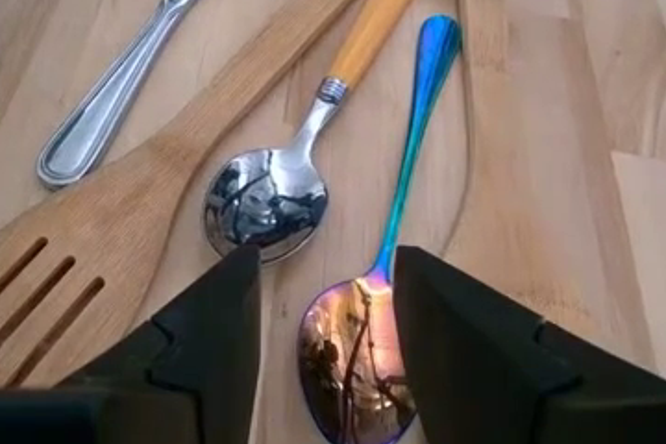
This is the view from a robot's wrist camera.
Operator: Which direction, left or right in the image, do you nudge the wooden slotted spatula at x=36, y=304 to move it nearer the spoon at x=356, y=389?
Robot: Right
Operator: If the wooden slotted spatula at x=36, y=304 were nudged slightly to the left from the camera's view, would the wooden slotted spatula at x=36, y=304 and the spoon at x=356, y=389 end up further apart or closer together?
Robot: Further apart
